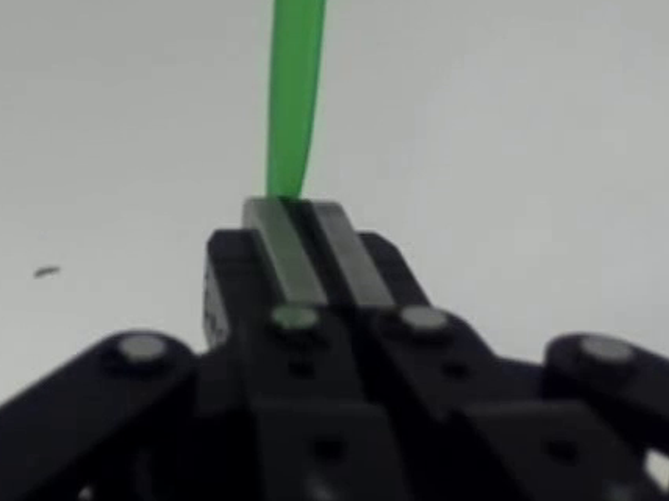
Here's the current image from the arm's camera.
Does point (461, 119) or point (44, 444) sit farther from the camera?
Probably point (461, 119).

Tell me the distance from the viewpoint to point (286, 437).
It's 4.0 inches away.

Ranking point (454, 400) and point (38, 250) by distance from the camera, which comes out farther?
Point (38, 250) is more distant.

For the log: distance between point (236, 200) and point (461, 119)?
Just about 2.5 inches.

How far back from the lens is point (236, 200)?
11.9 inches, roughly.

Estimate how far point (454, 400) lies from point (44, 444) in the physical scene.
~1.7 inches

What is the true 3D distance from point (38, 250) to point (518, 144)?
Best guess: 5.3 inches.

